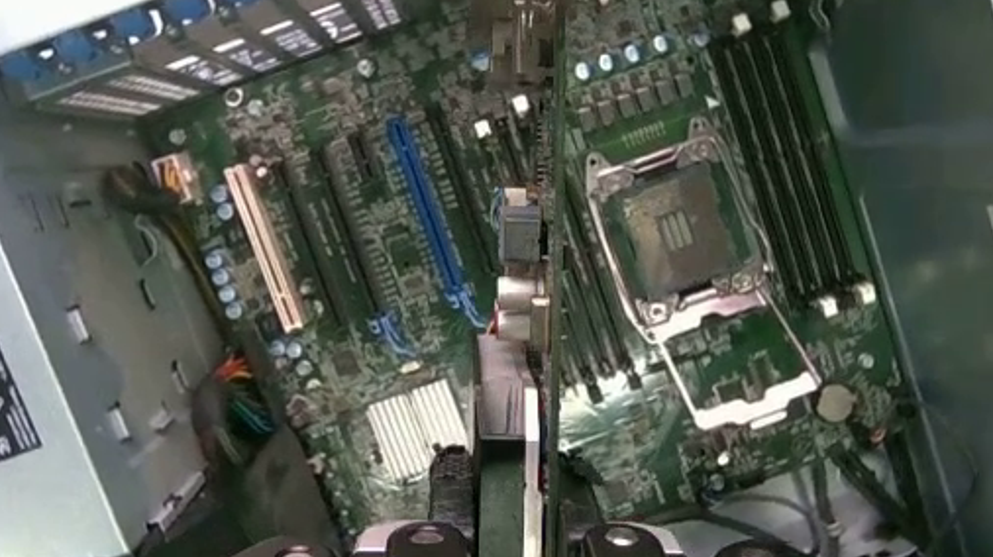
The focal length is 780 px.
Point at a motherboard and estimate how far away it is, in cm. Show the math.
Position in the image: (342, 179)
Edge pixels: (265, 348), (828, 135)
Size in pixels = sqrt((828 - 265)**2 + (348 - 135)**2) = 602 px
Actual size ~ 30.6 cm
Depth = focal length * actual size / size in pixels = 780 * 30.6 / 602 = 39.6 cm
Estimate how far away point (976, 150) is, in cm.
28.8
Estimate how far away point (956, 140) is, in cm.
29.8
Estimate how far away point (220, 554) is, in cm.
27.8
